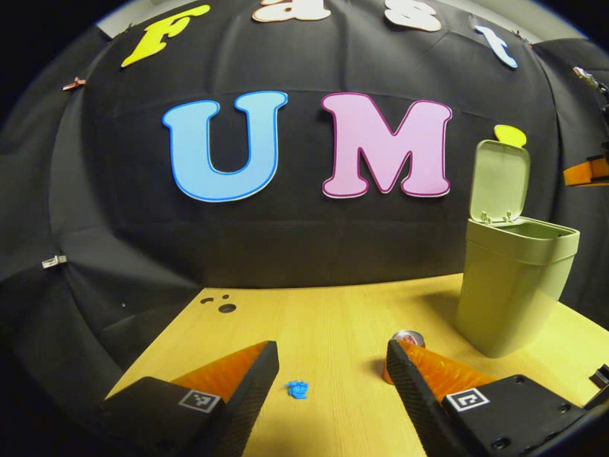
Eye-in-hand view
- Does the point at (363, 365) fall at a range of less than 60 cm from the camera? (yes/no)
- Yes.
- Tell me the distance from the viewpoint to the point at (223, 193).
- Roughly 59.8 cm.
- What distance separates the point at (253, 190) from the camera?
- Roughly 59.8 cm.
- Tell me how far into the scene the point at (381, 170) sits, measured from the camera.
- Roughly 57.6 cm.
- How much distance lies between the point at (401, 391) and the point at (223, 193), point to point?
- Roughly 60.8 cm.
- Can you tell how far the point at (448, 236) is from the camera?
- Roughly 63.2 cm.
